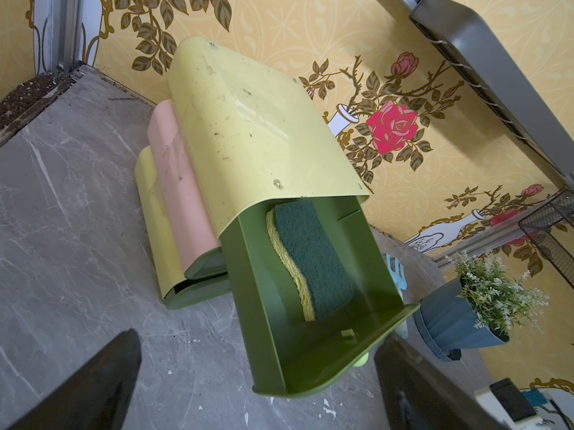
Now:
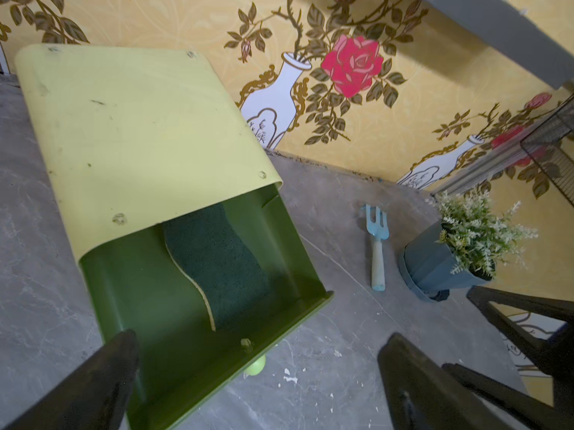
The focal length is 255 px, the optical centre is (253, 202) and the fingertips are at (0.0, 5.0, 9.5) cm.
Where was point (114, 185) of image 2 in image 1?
[269, 156]
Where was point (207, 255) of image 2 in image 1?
[309, 245]
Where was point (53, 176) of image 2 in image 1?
[220, 137]
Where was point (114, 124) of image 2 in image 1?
[260, 111]
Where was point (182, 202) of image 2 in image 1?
[315, 186]
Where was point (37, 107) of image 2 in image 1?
[205, 82]
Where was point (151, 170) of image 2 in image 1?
[290, 154]
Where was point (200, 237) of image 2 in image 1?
[303, 228]
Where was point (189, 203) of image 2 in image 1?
[319, 188]
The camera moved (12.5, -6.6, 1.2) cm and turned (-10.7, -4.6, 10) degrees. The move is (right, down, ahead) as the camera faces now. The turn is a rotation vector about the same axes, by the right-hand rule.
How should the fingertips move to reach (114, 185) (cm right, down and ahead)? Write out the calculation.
Same point in image 1: (269, 156)
Lens distortion: small
Without the rotation = (269, 156) rotated by (10.7, 4.6, -10) degrees = (278, 100)
Shift in x = 278 - 114 = 164 px
Pixels from centre = 278 - 253 = 25 px
Depth = (focal length * move right - pixels from centre * move ahead) / shift = (255 * 12.5 - 25 * 1.2) / 164 = (3187.5 - 30) / 164 = 3157.5 / 164 = 19.3 cm
Right of the camera = (x - centre x) * depth / focal length = (114 - 253) * 19.3 / 255 = -10.5 cm
Down from the camera = (y - centre y) * depth / focal length = (185 - 202) * 19.3 / 255 = -1.3 cm
From the fingertips = (right, down, depth) - fingertips = (-10.5, -1.3, 19.3) - (0.0, 5.0, 9.5) = (-10.5, -6.3, 9.8) cm
Between the fingers? no
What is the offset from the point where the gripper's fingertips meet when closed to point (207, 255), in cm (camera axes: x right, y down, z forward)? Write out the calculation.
Same point in image 1: (309, 245)
Lens distortion: small
Without the rotation = (309, 245) rotated by (10.7, 4.6, -10) degrees = (333, 185)
Shift in x = 333 - 207 = 126 px
Pixels from centre = 333 - 253 = 80 px
Depth = (focal length * move right - pixels from centre * move ahead) / shift = (255 * 12.5 - 80 * 1.2) / 126 = (3187.5 - 96) / 126 = 3091.5 / 126 = 24.5 cm
Right of the camera: about -4.4 cm
Down from the camera: about 4.8 cm
From the fingertips = (right, down, depth) - fingertips = (-4.4, 4.8, 24.5) - (0.0, 5.0, 9.5) = (-4.4, -0.2, 15.0) cm
Between the fingers? no
